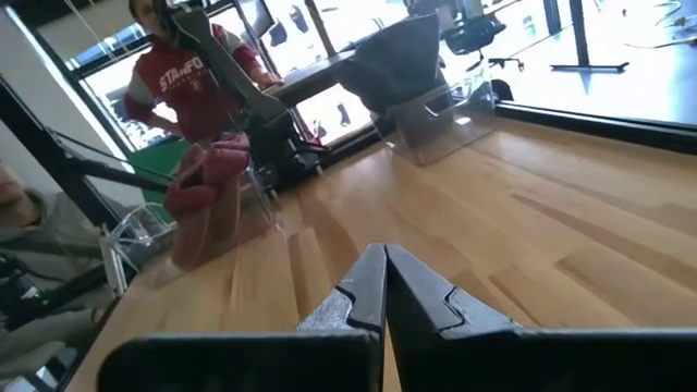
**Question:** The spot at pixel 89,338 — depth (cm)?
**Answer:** 52 centimeters

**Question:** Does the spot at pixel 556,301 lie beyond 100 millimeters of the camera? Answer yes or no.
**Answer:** Yes

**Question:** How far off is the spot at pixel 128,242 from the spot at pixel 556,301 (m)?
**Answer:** 0.63 meters

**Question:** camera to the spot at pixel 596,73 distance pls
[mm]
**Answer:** 2892 millimeters

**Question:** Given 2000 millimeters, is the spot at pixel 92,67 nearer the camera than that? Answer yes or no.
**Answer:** No

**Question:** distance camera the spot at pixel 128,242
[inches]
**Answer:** 23 inches

